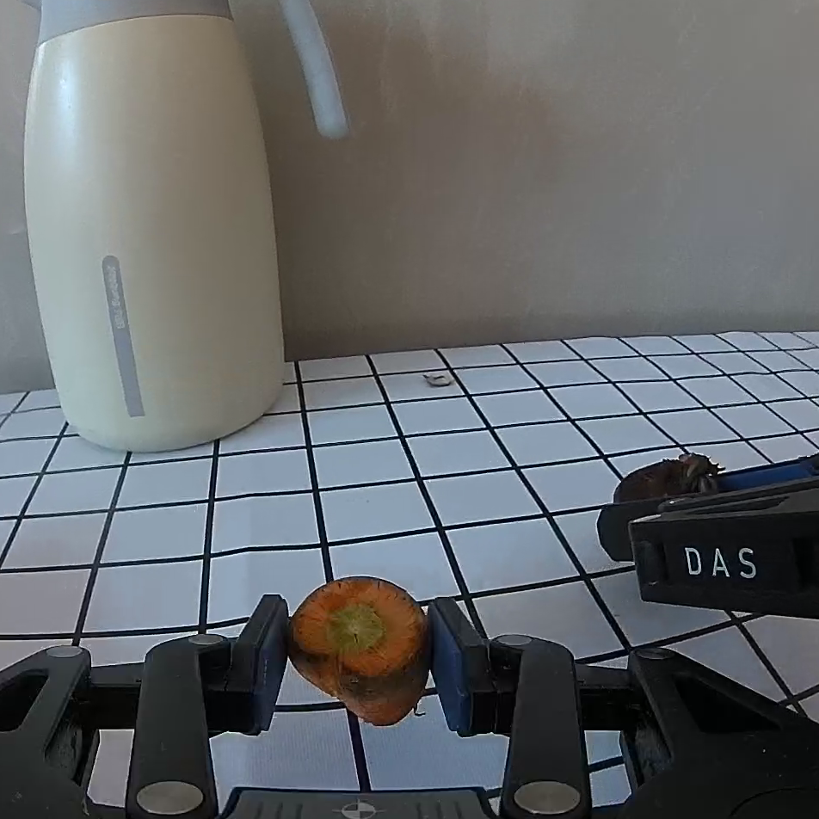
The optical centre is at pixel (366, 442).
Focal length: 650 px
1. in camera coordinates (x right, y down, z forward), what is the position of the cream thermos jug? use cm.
-9.5, -12.6, 25.8
